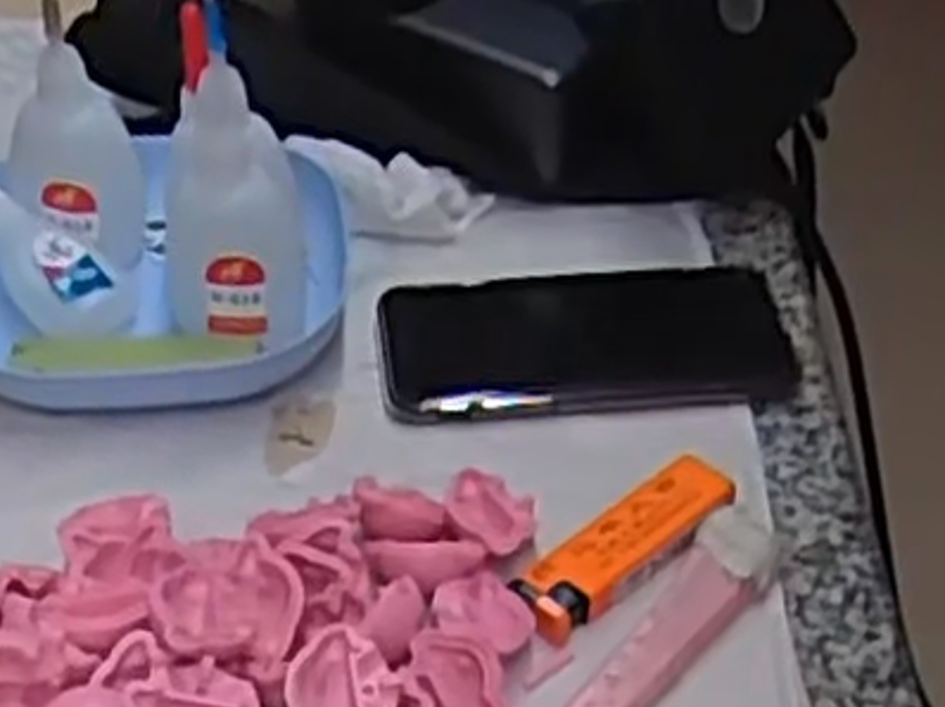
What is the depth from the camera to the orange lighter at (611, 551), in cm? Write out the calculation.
Edge pixels: (536, 627), (725, 474)
Actual span parallel to the image plane: about 7.2 cm
Apparent span = sqrt((725 - 536)^2 + (627 - 474)^2) = 243 px
Focal length: about 1670 px
Depth = focal length * actual span / apparent span = 1670 * 7.2 / 243 = 49.5 cm
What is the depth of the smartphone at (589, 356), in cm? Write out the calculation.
Edge pixels: (380, 356), (790, 337)
Actual span parallel to the image plane: about 13.9 cm
Apparent span = sqrt((790 - 380)^2 + (356 - 337)^2) = 410 px
Depth = focal length * actual span / apparent span = 1670 * 13.9 / 410 = 56.6 cm
